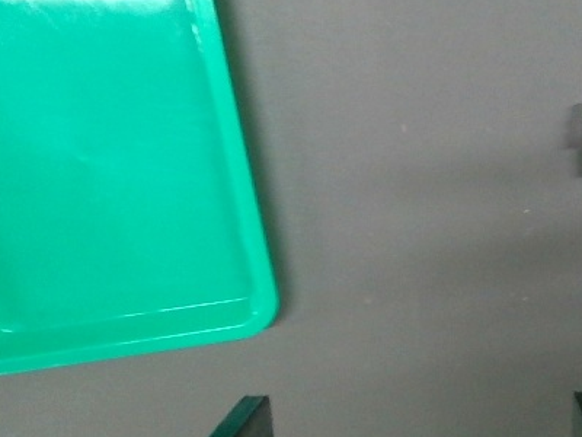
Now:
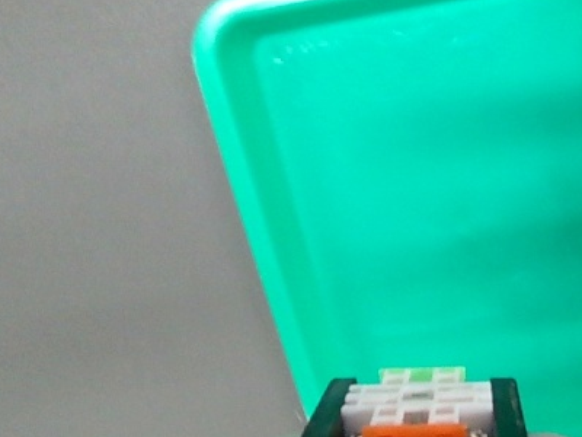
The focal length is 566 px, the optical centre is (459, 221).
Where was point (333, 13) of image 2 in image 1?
out of view
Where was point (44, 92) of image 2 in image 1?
out of view
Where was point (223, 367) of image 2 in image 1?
out of view
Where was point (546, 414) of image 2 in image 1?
[172, 329]
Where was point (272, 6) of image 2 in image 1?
out of view
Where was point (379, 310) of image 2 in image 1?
[9, 237]
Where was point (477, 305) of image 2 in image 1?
[104, 231]
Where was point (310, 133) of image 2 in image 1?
out of view
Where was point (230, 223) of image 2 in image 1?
out of view
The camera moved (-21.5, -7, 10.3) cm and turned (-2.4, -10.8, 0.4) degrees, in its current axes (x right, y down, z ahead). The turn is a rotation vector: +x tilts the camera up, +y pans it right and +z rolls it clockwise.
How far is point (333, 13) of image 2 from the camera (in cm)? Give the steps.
In image 1: out of view, so can't triangulate
Depth by eye ~ 33.5 cm
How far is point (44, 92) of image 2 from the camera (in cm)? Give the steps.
In image 1: out of view, so can't triangulate
Depth by eye ~ 36.2 cm
